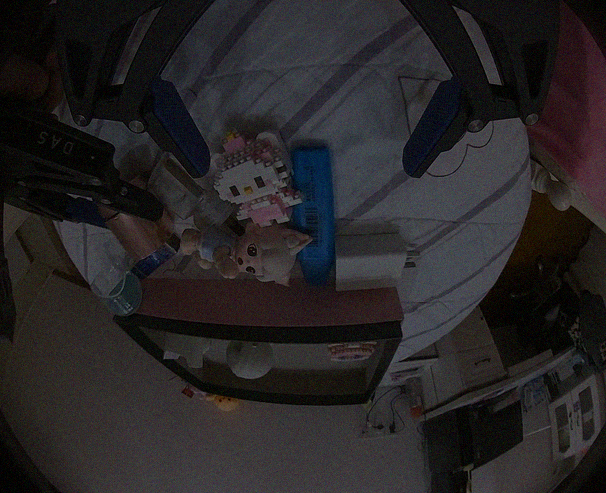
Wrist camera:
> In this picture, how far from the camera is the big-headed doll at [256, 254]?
Depth: 5.6 in.
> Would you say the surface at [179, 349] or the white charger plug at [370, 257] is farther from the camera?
My answer is the surface at [179, 349].
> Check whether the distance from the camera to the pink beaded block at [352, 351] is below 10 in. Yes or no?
yes
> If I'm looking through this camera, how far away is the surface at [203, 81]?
The surface at [203, 81] sits about 3.8 in away.
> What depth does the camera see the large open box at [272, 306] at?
Approximately 7.0 in.
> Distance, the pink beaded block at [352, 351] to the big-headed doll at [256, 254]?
My estimate is 5.8 in.
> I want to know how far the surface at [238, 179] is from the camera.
Estimated at 4.4 in.
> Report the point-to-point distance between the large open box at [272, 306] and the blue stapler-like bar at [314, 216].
About 3.2 in apart.
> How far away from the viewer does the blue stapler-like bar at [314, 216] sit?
Its depth is about 5.5 in.
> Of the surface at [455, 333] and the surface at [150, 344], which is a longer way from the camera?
The surface at [455, 333] is the farther one.
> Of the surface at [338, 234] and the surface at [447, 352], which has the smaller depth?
That's the surface at [338, 234].
